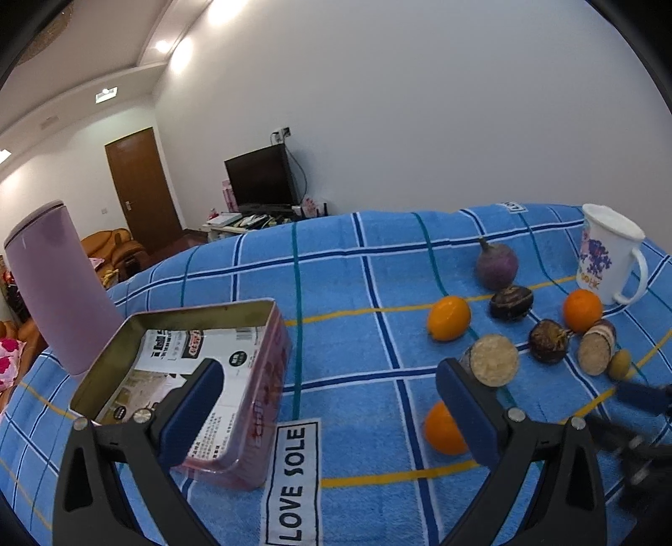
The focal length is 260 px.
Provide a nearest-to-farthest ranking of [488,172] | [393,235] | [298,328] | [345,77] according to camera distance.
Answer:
[298,328], [393,235], [488,172], [345,77]

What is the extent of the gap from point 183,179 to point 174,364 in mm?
3775

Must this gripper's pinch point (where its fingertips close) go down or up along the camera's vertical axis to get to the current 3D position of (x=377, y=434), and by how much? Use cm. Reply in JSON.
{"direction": "down", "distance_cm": 5.9}

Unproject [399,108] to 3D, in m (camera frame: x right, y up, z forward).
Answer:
(0.349, 0.893, 1.020)

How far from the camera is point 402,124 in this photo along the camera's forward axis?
41.92 inches

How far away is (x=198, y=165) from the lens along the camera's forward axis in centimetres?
257.6

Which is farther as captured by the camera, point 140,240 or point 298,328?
point 140,240

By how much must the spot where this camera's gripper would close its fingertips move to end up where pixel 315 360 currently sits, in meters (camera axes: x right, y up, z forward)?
(-0.012, -0.028, 0.084)

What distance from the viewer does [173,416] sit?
0.212 feet

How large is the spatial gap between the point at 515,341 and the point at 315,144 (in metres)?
1.620

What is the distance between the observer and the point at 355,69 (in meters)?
1.007

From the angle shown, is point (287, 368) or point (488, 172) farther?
point (488, 172)

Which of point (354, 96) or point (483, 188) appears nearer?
point (483, 188)

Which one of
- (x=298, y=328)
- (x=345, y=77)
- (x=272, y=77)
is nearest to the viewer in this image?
(x=298, y=328)

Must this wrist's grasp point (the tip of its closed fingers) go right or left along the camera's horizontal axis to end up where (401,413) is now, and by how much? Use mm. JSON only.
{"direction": "right", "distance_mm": 48}

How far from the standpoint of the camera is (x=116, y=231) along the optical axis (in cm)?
263.7

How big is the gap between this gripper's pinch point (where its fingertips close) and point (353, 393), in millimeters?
66

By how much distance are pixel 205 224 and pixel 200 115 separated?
126.4 cm

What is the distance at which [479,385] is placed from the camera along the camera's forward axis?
79mm

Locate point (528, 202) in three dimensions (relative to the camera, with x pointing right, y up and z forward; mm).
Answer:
(899, 383, 857)

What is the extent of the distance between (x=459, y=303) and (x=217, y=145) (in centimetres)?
271.2

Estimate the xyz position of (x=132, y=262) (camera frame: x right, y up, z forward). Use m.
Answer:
(-2.314, 0.296, 2.363)

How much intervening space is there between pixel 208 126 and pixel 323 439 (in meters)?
2.874

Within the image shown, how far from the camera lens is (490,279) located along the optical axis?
235 mm

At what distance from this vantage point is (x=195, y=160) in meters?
2.545

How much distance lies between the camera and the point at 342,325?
9.55 inches

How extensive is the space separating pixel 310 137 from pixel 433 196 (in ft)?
2.865
